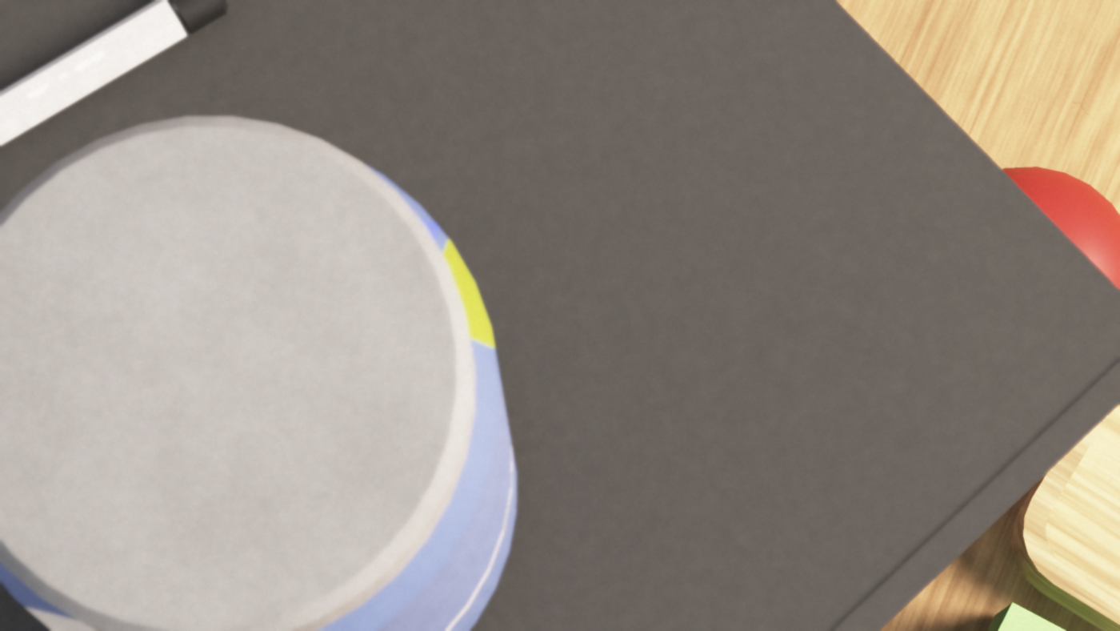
Order the jar @ x=243, y=393 and the surface at x=910, y=155 by distance to the camera: which is closest?
=> jar @ x=243, y=393
What's the distance from my viewpoint to the surface at x=510, y=352 (centimetres)? A rough figure will do. Just the number.
=> 52
Would you say the surface at x=405, y=114 is behind the surface at x=74, y=369, depth-wise, from the camera's view? Yes or no?
=> yes
